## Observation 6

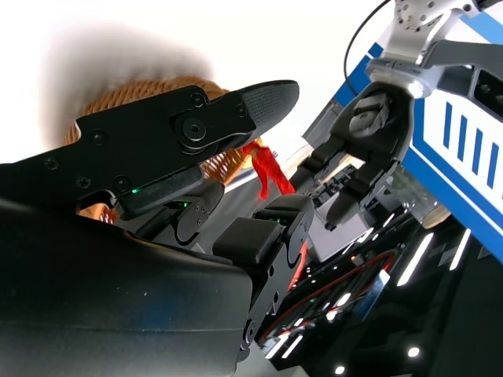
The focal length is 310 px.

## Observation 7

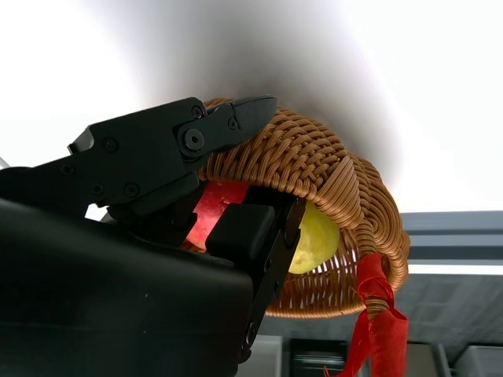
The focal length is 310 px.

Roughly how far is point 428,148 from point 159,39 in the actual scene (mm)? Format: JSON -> {"value_mm": 210}
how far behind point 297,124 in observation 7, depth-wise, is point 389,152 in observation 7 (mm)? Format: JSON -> {"value_mm": 90}
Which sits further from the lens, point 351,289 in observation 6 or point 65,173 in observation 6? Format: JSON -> {"value": "point 351,289 in observation 6"}
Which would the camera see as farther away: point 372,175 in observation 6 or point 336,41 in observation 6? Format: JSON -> {"value": "point 336,41 in observation 6"}
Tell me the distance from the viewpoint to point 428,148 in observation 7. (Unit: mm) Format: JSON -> {"value_mm": 238}
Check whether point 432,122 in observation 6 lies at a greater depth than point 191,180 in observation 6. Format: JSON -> {"value": true}
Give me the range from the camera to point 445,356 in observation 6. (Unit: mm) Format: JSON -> {"value_mm": 3030}
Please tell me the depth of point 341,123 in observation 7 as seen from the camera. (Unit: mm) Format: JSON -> {"value_mm": 230}
